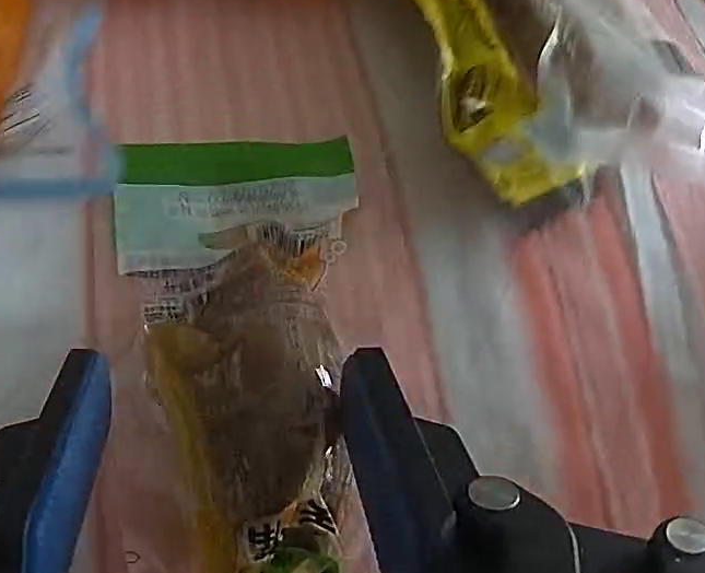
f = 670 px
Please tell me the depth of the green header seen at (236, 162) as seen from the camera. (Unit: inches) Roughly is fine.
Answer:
Around 7 inches.
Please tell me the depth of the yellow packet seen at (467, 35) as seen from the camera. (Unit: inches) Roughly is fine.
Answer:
Around 7 inches.
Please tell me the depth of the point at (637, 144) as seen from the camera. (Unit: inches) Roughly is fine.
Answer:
Around 7 inches.
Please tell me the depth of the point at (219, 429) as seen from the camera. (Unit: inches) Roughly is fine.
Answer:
Around 4 inches.
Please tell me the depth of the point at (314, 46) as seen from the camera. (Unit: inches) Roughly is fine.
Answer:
Around 8 inches.
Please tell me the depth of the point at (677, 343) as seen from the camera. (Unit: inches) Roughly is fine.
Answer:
Around 8 inches.
